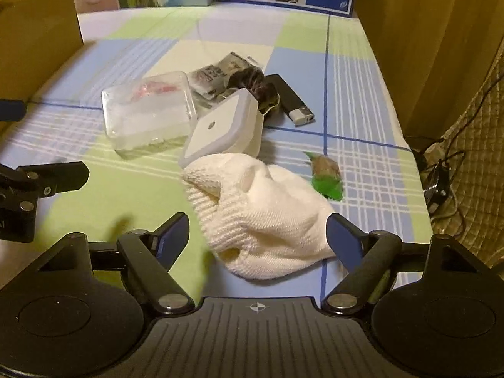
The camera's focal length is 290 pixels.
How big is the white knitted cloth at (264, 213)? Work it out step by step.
Physical span ~ 8.2 cm
Edge pixels: (239, 153), (289, 272)
Span in the image = sqrt((289 - 239)**2 + (272 - 153)**2) = 129 px
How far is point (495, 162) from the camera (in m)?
0.502
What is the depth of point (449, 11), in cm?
53.8
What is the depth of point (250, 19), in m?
0.474
